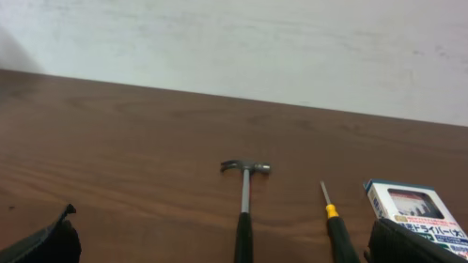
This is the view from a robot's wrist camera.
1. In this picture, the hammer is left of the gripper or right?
Right.
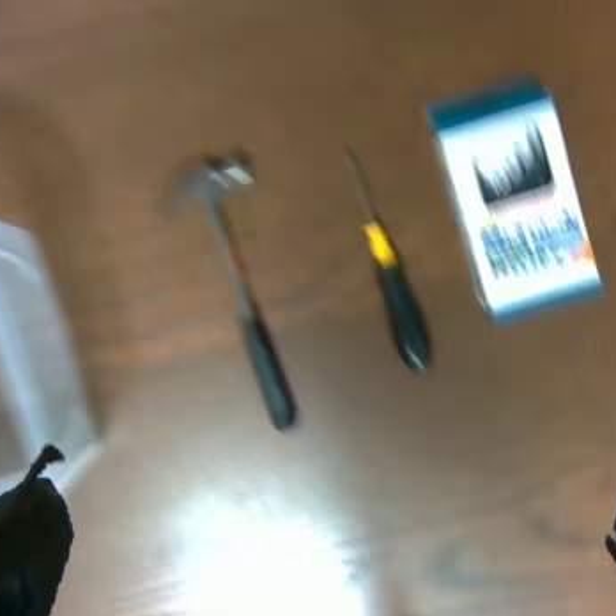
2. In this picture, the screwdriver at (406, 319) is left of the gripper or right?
Right.
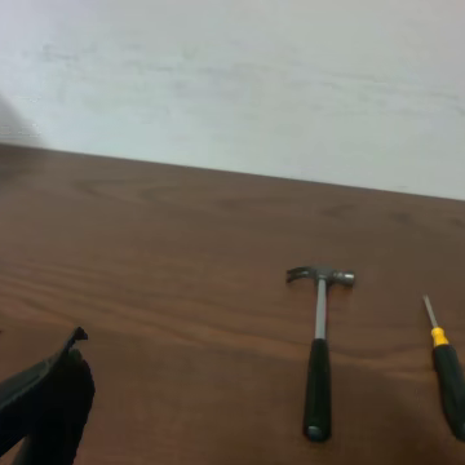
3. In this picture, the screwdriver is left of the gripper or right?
Right.
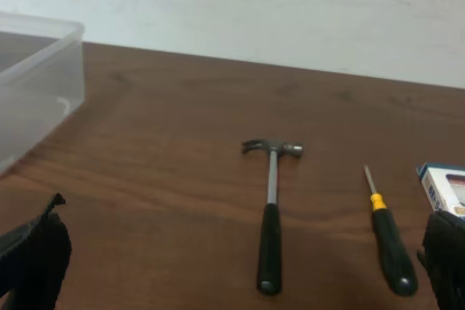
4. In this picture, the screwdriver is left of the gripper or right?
Right.
